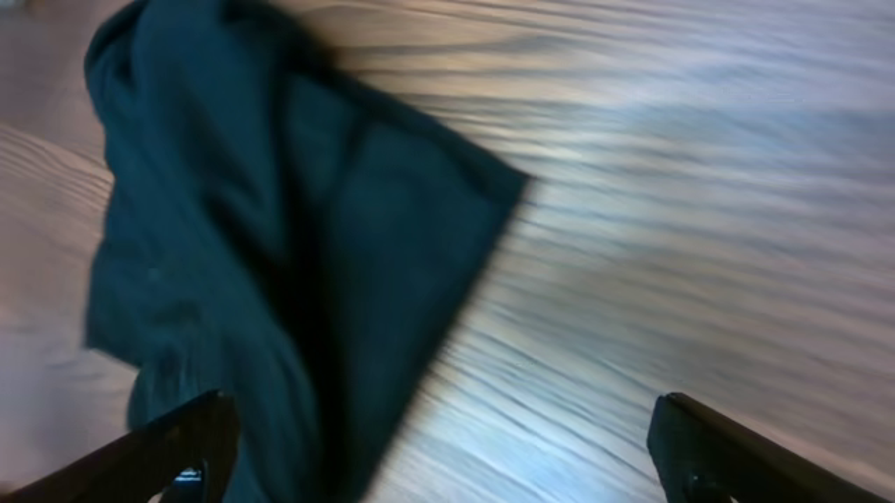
> What about the black fabric at (x=309, y=210), within 7 cm of the jaw tips? True or false?
false
